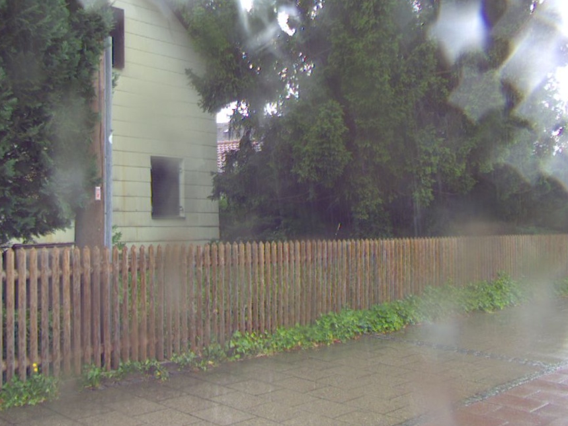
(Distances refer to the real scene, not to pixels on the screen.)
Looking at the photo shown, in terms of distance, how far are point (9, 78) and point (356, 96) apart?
212 inches

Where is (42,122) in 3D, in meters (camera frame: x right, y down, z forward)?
(-1.82, -0.66, 4.73)

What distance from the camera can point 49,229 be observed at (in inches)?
202

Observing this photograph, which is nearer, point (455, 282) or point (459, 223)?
point (455, 282)

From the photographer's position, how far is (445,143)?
9.82 m

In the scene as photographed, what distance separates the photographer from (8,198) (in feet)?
18.6

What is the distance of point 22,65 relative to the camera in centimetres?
451

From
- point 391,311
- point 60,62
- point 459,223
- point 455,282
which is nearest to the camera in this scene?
point 60,62

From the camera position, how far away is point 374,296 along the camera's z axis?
27.9ft

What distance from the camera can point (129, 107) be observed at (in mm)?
11730

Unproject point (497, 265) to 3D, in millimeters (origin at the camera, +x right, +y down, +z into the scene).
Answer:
(3261, 789, 11034)

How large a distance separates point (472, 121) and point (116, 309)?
5859 millimetres

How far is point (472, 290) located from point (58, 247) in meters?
6.89

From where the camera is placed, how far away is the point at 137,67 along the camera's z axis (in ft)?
39.1

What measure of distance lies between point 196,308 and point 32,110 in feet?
9.21

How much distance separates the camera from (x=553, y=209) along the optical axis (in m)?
14.6

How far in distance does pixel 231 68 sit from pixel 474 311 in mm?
4793

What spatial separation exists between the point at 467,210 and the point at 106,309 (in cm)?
972

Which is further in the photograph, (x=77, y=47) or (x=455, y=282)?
(x=455, y=282)

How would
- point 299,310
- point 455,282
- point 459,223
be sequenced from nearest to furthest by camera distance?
point 299,310 → point 455,282 → point 459,223

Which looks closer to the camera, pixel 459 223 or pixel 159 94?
pixel 159 94

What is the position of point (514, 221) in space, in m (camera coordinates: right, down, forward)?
(4.49, 0.16, 14.12)

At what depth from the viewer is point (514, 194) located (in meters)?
14.2
